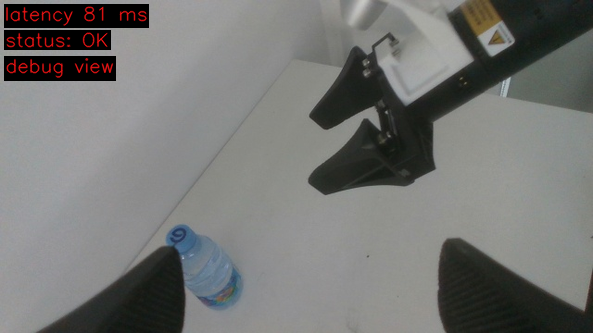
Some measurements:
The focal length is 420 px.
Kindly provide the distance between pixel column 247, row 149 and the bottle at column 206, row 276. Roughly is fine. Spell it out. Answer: thirteen inches
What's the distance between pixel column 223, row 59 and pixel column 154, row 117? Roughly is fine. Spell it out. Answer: seven inches
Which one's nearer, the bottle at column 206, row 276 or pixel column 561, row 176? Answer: the bottle at column 206, row 276
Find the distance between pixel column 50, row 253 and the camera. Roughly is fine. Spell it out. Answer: twenty-two inches
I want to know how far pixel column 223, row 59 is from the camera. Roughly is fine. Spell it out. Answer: twenty-nine inches
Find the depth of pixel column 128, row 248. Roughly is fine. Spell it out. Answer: twenty-six inches
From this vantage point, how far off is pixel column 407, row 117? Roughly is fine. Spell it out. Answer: ten inches
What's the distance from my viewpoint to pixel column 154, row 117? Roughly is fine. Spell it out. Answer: twenty-five inches
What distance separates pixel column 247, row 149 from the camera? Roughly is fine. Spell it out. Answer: thirty-one inches
